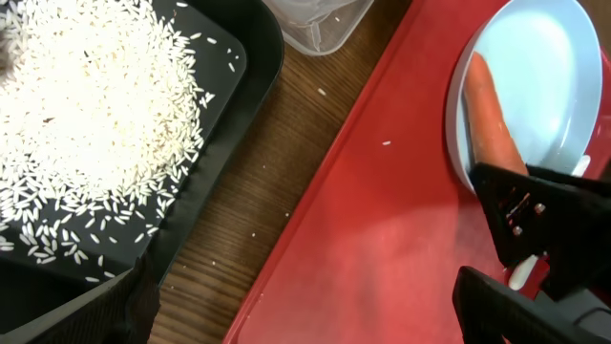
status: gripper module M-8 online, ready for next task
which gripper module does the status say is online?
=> the module online is M-8.
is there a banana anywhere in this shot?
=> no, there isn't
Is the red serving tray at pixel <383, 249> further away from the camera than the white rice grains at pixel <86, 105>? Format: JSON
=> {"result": true}
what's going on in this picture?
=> a wrist or gripper camera looks down at a wooden table with white grains piled in a black tray, a red surface with a pale blue plate holding an orange item, and a clear plastic container at the top.
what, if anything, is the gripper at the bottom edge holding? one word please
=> nothing
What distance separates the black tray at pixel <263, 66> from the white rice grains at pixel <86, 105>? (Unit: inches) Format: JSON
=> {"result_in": 3.8}
